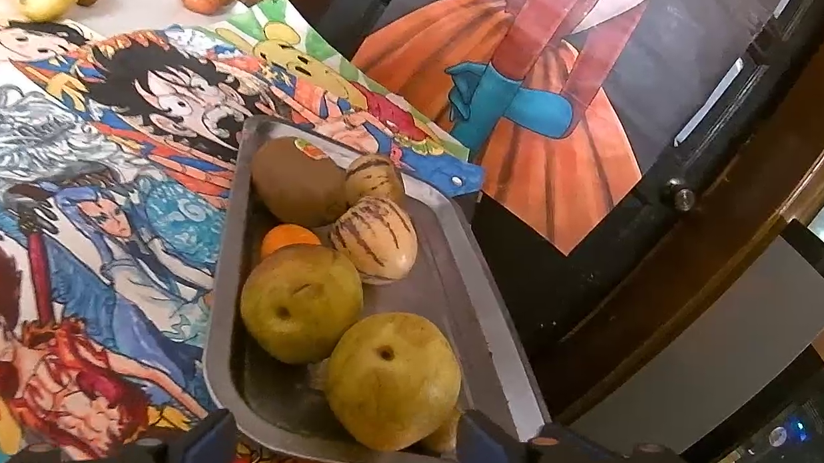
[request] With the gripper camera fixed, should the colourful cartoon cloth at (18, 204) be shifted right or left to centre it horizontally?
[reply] Right.
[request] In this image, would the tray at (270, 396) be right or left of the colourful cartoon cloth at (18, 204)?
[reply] Right.
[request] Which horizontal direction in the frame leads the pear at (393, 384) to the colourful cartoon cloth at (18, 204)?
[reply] Left.
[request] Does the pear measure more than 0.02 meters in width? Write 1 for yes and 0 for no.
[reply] 1
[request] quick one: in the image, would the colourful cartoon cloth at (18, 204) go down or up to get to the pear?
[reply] Down.
